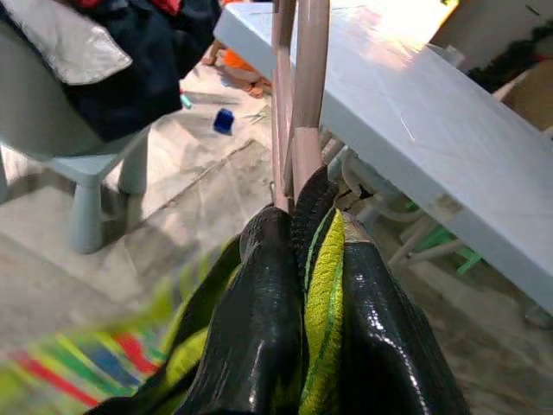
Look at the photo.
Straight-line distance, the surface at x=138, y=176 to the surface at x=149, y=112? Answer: about 0.447 meters
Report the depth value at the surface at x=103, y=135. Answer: about 0.598 meters
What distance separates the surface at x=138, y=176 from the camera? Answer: about 1.029 meters
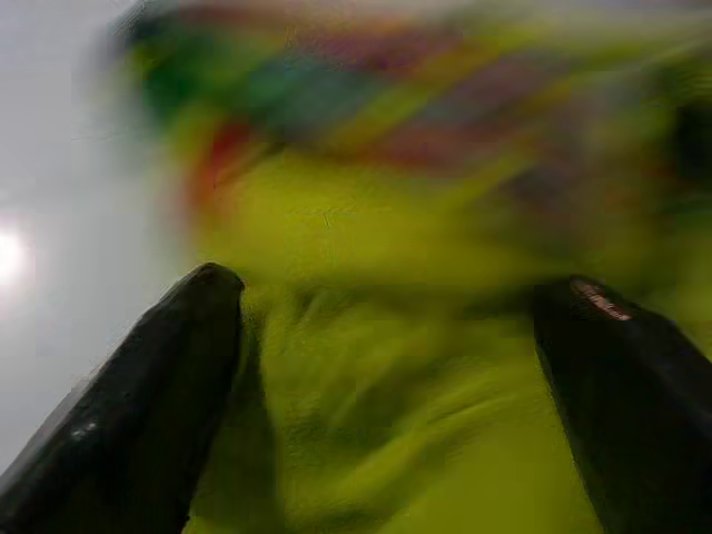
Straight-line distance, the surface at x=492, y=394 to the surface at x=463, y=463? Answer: about 0.014 meters
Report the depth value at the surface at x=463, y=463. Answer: about 0.086 meters
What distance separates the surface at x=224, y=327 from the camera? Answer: about 0.086 meters
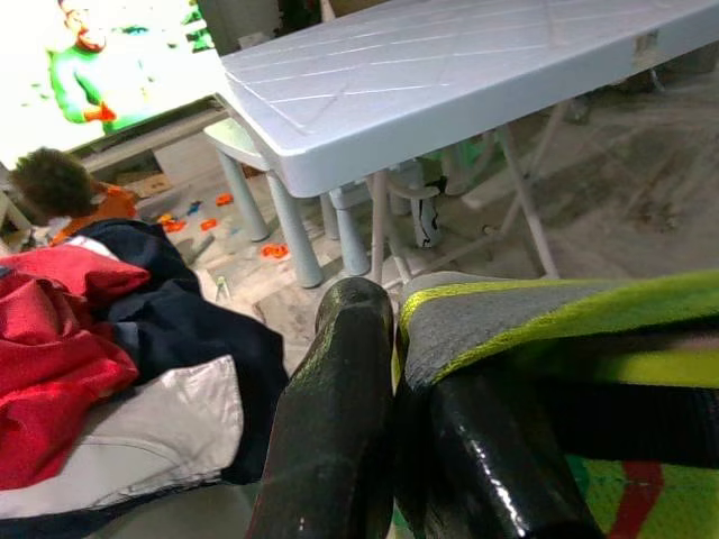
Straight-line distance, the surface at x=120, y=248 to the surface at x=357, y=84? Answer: about 0.360 meters
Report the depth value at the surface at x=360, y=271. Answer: about 1.334 meters
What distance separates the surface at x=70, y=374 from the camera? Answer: about 0.318 meters
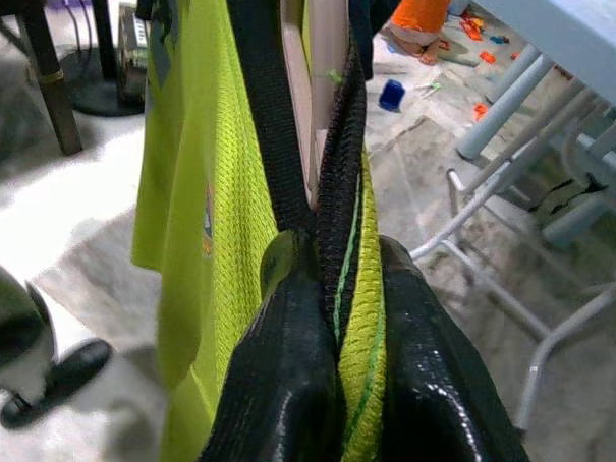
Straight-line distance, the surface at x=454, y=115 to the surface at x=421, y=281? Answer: about 1.536 meters
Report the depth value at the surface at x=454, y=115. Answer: about 1.458 meters
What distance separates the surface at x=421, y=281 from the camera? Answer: about 0.069 meters
